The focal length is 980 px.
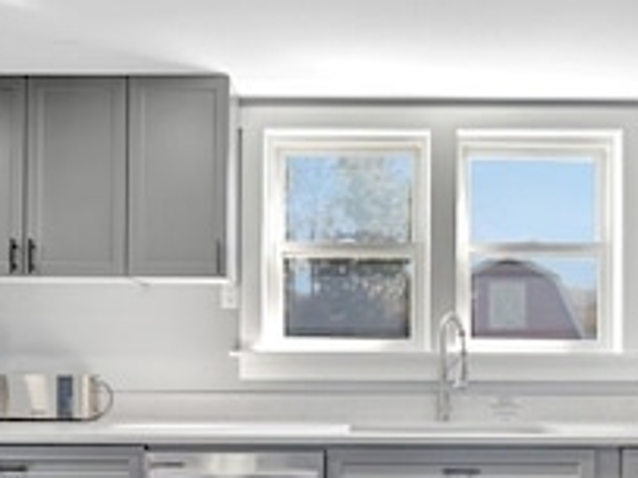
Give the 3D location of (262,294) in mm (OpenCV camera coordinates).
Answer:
(-232, 238, 4087)

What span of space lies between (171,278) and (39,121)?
0.76 meters

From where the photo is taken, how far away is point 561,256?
4.09m

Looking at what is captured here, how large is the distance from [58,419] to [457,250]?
1.73m

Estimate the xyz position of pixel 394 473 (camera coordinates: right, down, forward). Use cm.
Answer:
(26, 81, 332)

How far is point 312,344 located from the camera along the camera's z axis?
4.07 metres

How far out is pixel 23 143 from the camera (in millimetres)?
3780

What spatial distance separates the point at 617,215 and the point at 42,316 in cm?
241

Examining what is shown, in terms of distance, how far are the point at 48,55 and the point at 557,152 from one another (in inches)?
80.8

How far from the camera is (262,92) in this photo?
399 cm

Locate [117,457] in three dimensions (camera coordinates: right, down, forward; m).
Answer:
(-0.69, 0.76, 3.36)

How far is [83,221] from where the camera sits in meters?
3.74

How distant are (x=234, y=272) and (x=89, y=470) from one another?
0.99 meters

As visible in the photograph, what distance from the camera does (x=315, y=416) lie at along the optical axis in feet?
13.0

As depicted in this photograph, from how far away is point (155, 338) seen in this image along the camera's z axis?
406 cm

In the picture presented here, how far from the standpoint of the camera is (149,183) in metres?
3.73

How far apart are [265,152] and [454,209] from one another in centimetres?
81

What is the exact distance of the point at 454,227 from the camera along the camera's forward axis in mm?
4057
